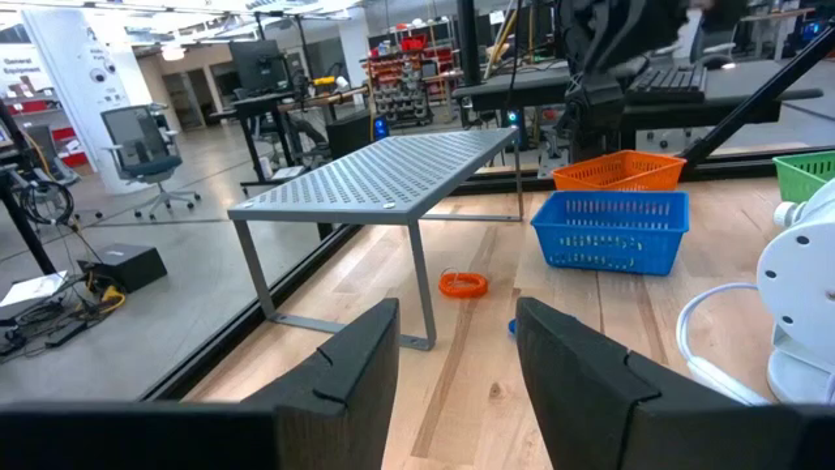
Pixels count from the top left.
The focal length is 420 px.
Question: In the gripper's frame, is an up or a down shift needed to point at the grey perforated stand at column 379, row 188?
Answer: down

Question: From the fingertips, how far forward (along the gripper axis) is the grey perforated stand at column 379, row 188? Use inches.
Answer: 12.0

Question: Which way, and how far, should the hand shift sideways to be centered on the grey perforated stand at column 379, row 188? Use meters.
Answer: 0.052 to the left

